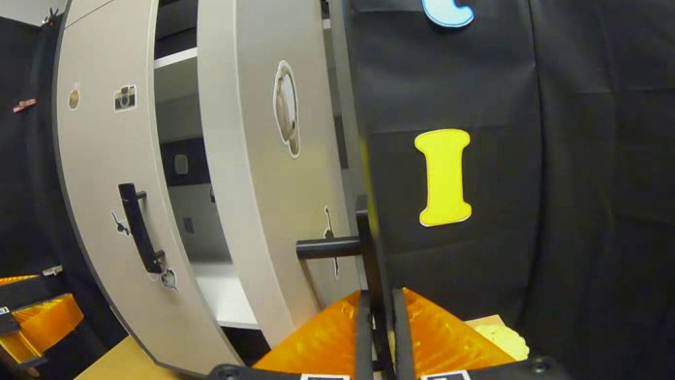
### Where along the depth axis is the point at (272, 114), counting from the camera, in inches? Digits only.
5.0

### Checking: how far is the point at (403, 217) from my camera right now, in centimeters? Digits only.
91.3

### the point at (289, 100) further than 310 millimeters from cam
no

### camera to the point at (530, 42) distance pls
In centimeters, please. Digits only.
78.2

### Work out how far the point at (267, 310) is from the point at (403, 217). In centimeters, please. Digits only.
83.2

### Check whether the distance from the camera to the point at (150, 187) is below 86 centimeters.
yes

